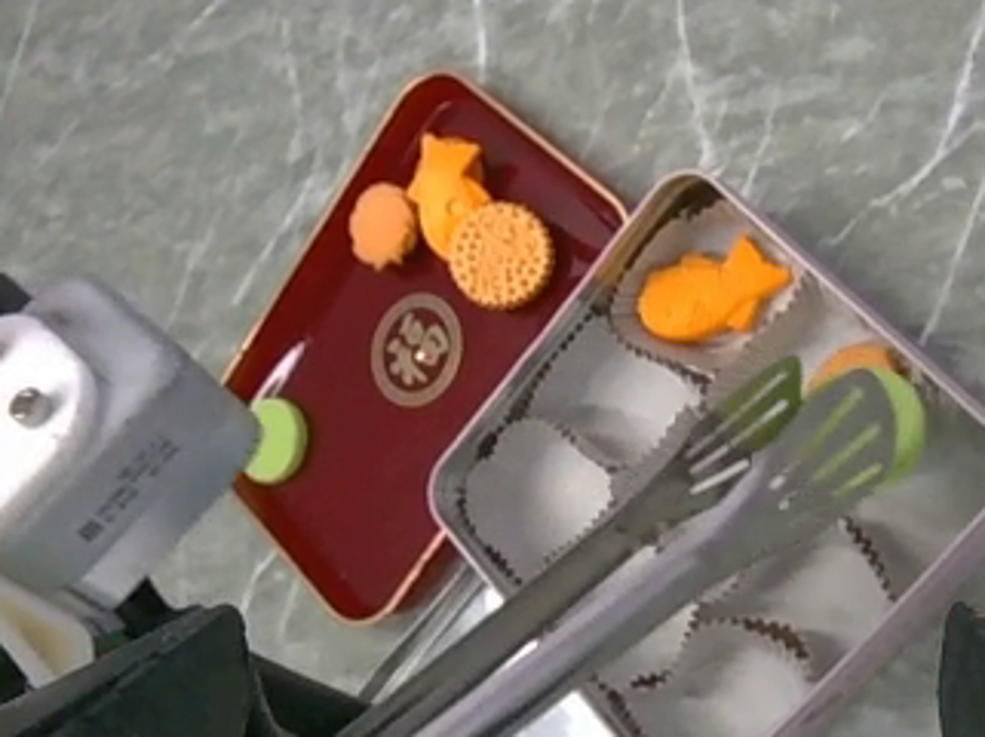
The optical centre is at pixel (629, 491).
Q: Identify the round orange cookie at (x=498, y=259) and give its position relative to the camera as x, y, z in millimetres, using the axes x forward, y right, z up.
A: 549, -59, 105
